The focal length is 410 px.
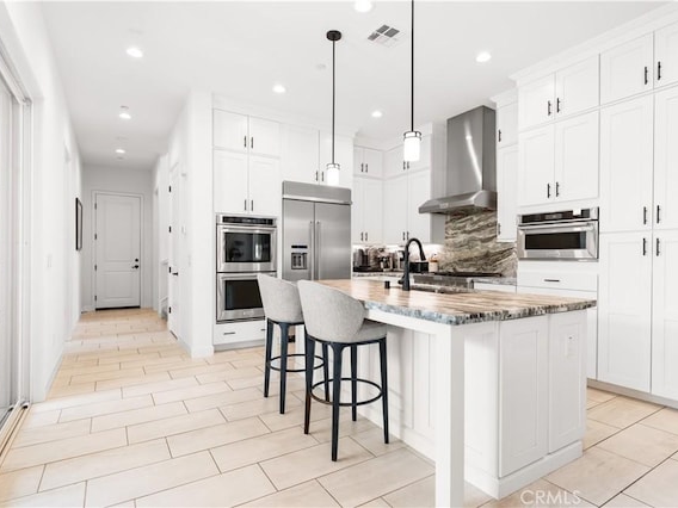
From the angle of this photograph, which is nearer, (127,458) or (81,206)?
(127,458)

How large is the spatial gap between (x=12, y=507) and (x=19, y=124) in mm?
2360

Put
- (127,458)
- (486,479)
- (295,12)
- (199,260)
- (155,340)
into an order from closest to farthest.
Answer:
(486,479) → (127,458) → (295,12) → (199,260) → (155,340)

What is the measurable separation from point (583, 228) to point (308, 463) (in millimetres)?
2726

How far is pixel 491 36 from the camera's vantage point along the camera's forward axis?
3119mm

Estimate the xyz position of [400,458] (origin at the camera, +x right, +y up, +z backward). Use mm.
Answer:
(317, -1053, -2081)

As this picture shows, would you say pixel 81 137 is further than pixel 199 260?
Yes

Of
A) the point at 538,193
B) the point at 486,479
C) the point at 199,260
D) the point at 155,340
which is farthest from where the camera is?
the point at 155,340

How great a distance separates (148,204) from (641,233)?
26.6ft

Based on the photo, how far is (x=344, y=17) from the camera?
2.90 m

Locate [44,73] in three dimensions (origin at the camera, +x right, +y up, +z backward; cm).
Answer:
(-215, 132, -302)

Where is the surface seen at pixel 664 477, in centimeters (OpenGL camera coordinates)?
(155, -107, -190)

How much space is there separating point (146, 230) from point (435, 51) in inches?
270

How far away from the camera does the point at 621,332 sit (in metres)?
2.99

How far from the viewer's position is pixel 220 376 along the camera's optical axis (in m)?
3.54

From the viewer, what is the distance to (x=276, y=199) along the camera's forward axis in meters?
4.77

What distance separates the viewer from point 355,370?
238cm

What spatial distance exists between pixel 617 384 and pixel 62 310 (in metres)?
5.13

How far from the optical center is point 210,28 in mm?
3073

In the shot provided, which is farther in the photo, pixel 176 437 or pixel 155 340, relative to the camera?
pixel 155 340

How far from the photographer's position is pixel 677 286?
2.70 metres

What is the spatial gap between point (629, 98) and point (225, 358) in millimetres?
4158

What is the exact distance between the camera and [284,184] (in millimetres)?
4825
